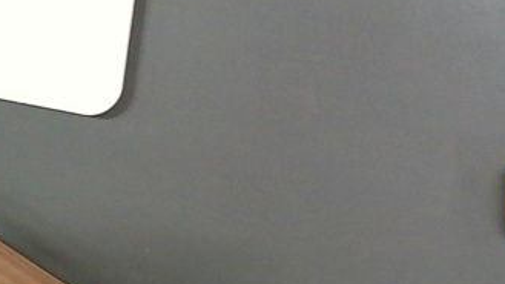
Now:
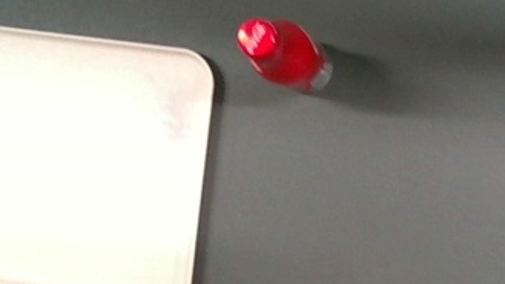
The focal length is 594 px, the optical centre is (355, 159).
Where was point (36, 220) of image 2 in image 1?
out of view
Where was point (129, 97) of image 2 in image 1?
out of view
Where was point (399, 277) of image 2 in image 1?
[331, 89]
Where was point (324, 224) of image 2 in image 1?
[258, 33]
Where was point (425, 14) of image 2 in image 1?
out of view
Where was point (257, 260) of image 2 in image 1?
[189, 67]
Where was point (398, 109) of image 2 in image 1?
out of view
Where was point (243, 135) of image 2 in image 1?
out of view
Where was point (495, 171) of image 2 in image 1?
out of view
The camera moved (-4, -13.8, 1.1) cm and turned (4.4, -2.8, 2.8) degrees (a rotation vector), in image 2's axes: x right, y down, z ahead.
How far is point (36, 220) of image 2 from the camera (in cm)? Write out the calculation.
Same point in image 1: out of view, so can't triangulate
Depth ≈ 59.9 cm
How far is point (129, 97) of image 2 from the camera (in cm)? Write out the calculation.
Same point in image 1: out of view, so can't triangulate
Depth ≈ 58.8 cm
